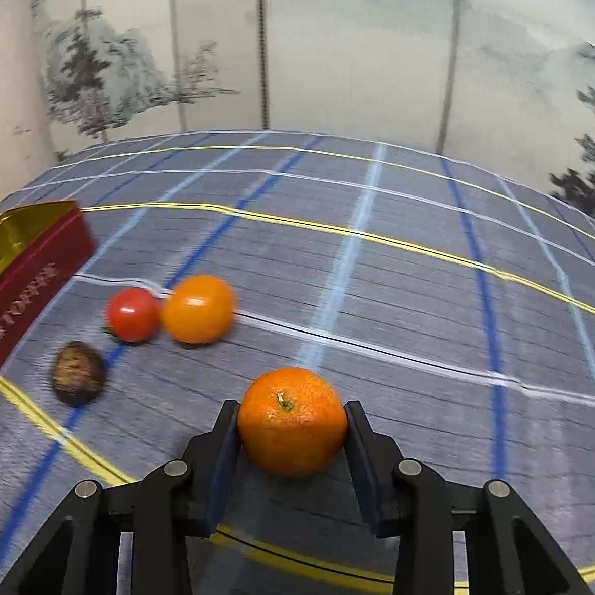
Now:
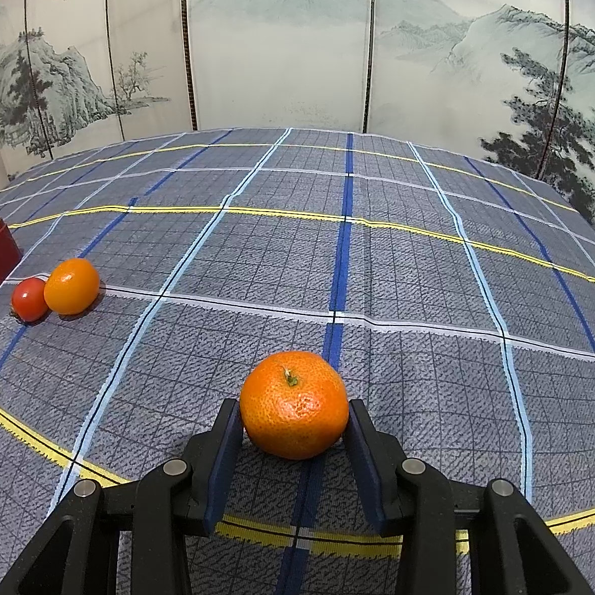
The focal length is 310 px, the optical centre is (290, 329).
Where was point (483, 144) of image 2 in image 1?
[552, 179]
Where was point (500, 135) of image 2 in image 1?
[569, 171]
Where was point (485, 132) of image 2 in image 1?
[556, 167]
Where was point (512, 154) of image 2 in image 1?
[578, 192]
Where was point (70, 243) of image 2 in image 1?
[165, 242]
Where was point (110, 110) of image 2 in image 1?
[171, 97]
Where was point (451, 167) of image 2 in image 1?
[540, 209]
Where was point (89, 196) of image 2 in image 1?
[176, 188]
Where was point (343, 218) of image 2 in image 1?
[475, 263]
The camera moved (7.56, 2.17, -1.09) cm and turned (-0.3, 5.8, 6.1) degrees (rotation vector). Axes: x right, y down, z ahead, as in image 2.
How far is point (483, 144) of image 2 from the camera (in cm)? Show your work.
Match in image 1: (552, 179)
Lens distortion: too large to triangulate
Depth ≈ 56.9 cm
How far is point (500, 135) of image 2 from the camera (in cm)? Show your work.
Match in image 1: (569, 171)
Lens distortion: too large to triangulate
Depth ≈ 52.5 cm
